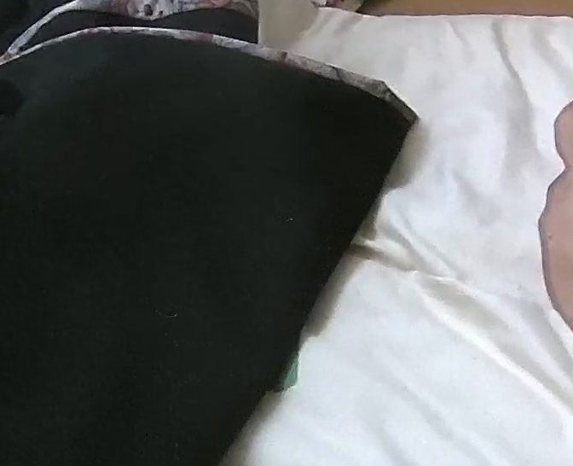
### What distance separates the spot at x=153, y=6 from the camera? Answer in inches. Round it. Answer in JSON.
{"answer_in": 16}

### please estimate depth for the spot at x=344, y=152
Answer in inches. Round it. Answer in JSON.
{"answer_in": 12}

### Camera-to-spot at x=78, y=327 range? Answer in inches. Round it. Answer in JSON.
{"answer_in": 10}

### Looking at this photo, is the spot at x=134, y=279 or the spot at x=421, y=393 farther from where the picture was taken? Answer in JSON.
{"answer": "spot at x=134, y=279"}

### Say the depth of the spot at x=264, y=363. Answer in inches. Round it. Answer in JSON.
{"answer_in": 10}

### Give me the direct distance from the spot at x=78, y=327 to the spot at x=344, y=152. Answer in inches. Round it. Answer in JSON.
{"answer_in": 6}

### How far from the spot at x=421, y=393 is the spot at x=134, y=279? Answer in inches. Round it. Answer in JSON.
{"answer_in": 5}

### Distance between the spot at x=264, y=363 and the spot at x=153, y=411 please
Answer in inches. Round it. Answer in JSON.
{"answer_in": 2}

